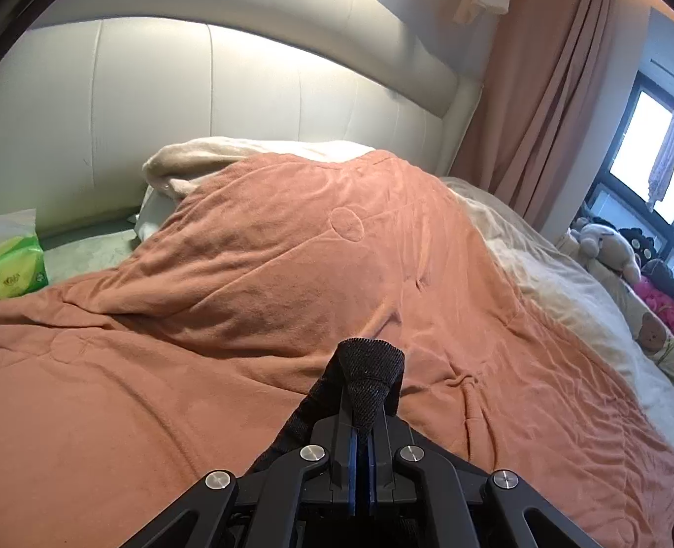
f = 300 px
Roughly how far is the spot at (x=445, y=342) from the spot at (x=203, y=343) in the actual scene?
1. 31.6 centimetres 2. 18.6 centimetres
1.
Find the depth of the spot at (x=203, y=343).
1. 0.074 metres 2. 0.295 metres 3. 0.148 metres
2.
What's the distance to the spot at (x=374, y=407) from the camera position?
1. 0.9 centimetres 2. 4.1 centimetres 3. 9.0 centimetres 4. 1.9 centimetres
3.
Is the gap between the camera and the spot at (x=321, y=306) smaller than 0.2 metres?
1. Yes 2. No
2.
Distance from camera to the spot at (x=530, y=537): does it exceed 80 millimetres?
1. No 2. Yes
1.
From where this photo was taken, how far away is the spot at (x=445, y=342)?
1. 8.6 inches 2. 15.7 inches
2.
